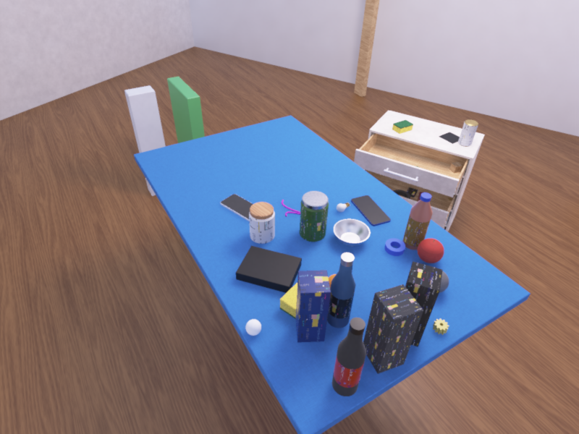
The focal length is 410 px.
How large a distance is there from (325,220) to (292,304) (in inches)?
12.56

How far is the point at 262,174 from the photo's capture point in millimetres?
1614

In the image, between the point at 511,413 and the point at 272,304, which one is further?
the point at 511,413

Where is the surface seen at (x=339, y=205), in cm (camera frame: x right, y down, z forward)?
(17.5, -3.9, 142.3)

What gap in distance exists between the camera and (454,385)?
168.1 centimetres

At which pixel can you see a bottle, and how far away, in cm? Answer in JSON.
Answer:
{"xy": [349, 359], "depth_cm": 83.5}

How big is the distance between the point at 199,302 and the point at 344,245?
96.3 cm

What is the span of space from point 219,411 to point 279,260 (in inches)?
30.04

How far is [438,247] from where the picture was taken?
3.986 ft

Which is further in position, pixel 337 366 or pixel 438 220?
pixel 438 220

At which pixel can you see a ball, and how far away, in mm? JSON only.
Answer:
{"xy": [253, 327], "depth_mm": 1019}

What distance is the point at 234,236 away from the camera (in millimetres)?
1329

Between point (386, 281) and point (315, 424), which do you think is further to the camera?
point (386, 281)

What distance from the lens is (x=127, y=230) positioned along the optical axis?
2.37 m

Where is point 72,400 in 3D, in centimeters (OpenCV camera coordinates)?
(-84.8, 71.8, 159.6)

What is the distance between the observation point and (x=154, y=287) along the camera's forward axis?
6.711 ft

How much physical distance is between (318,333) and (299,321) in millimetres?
69

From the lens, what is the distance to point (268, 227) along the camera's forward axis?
1.26m

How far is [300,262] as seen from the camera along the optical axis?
121.9 centimetres

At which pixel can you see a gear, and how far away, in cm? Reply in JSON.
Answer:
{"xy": [440, 326], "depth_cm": 105.3}
